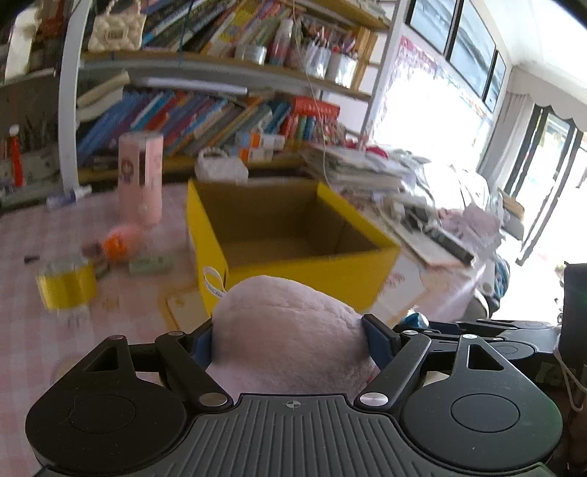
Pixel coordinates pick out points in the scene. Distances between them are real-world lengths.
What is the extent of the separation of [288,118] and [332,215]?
528 millimetres

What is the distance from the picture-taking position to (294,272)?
0.910 ft

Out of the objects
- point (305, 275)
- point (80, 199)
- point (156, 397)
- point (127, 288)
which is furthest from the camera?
point (80, 199)

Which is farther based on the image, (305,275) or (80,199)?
(80,199)

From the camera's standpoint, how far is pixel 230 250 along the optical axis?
46.4cm

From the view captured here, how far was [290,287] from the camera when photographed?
0.419 ft

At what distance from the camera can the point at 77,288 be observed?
0.820ft

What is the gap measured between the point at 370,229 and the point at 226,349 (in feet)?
1.08

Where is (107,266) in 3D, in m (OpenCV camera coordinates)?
(-0.274, 0.019, 0.333)

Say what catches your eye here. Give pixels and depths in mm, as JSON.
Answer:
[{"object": "yellow tape roll", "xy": [66, 284], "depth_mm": 237}, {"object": "small green box", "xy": [150, 264], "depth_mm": 361}, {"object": "tall pink canister", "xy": [140, 178], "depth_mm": 394}, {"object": "open yellow cardboard box", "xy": [312, 273], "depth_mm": 292}, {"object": "pink plush pig", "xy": [290, 334], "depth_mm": 110}, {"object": "orange toy", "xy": [119, 244], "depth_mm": 329}]

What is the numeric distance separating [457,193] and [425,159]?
518 mm

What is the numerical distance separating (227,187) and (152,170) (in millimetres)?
140

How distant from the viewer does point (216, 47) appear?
1.805ft

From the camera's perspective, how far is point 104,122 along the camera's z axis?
498 mm

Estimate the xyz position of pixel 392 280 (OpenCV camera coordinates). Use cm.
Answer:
(18.7, 5.3, 50.1)

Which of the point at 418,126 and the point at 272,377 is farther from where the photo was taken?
the point at 418,126

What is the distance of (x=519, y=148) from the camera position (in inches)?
102.98

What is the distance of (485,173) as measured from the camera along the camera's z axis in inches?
115.69
